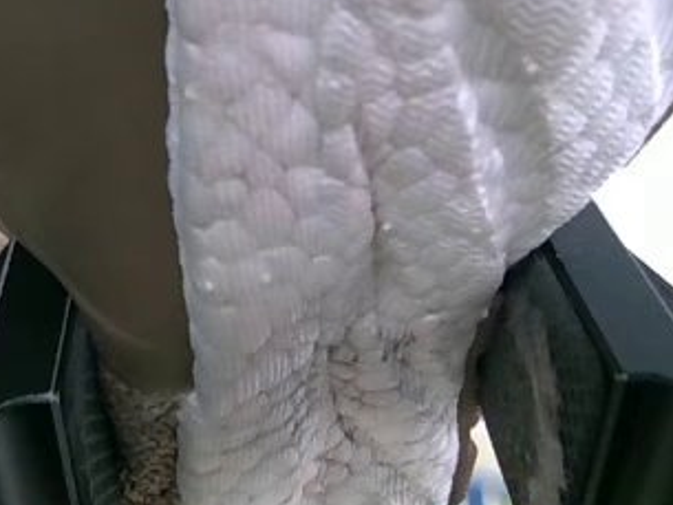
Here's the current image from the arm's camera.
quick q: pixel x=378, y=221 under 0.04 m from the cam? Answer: no
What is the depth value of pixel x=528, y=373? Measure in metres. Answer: The camera is 0.078 m from pixel x=528, y=373.
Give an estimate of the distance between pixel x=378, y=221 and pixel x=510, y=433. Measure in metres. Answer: About 0.030 m.
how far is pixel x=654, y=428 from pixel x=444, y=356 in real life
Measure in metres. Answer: Close to 0.018 m.
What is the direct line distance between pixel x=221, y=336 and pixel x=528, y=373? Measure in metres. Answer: Looks like 0.028 m.
